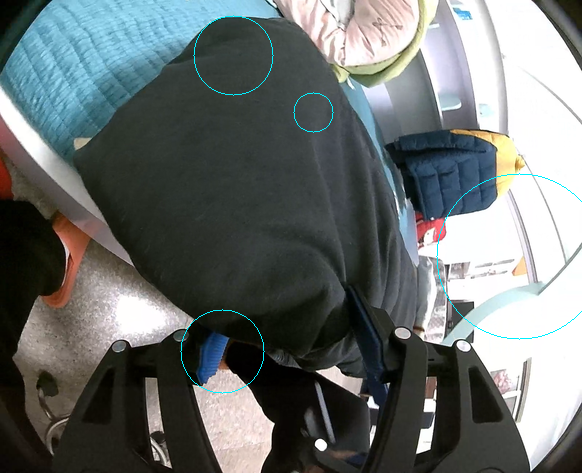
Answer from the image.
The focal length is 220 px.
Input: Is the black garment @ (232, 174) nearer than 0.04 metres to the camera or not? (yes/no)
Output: no
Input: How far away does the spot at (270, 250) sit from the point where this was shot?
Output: 0.091 metres
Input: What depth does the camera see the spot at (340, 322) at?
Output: 0.099 metres
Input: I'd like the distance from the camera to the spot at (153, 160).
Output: 0.069 metres
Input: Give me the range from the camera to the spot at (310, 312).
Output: 0.091 metres
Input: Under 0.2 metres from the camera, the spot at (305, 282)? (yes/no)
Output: yes
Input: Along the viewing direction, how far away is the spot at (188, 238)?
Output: 0.075 metres
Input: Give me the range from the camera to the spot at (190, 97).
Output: 0.079 metres
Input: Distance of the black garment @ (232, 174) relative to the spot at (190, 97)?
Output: 0.044 metres
